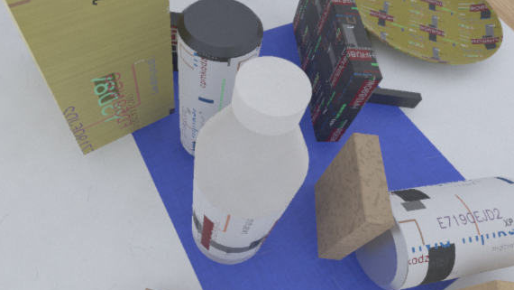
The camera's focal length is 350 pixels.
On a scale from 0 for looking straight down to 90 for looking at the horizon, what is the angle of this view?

32 deg

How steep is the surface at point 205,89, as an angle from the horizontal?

90 deg

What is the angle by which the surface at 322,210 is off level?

90 deg

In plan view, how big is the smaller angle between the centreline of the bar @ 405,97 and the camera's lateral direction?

2 deg

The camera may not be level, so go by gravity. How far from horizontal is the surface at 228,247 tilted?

90 deg

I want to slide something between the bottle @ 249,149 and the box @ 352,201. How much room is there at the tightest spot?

4.2 cm

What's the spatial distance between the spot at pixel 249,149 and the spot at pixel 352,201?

10.9 cm

